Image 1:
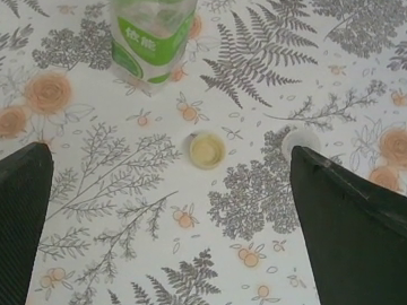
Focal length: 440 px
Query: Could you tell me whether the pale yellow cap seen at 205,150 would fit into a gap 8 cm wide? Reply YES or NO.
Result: YES
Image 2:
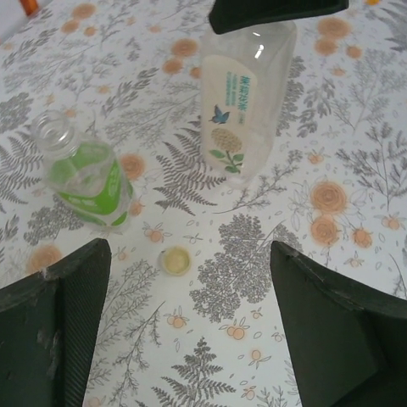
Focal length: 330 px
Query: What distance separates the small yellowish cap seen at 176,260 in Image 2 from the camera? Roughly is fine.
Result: 36 cm.
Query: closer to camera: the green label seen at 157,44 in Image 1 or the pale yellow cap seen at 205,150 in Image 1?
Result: Closer: the green label
